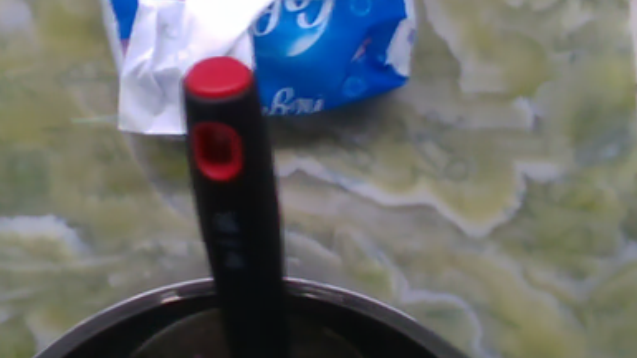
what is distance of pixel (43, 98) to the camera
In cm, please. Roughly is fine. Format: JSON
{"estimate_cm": 38}
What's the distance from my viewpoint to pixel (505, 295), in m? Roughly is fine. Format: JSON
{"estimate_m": 0.42}
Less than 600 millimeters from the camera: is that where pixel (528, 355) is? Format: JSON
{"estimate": true}
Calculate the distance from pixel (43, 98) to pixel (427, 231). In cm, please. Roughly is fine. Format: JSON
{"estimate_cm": 21}
